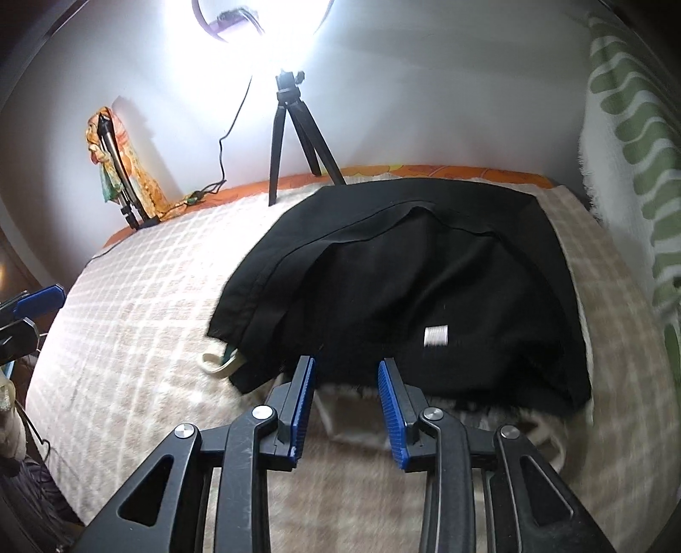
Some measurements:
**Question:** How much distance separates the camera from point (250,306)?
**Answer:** Depth: 14.1 cm.

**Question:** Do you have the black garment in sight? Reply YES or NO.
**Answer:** YES.

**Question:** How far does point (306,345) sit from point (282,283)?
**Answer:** I'd say 3.8 cm.

